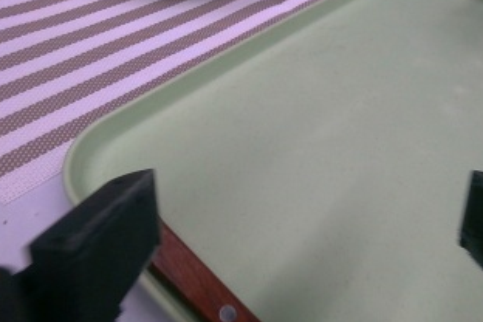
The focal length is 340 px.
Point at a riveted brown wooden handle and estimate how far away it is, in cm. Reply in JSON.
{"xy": [178, 270], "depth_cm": 13.3}
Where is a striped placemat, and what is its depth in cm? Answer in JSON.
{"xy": [68, 42], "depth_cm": 21.1}
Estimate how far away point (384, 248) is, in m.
0.160
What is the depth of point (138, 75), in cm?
20.4
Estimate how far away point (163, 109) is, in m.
0.187
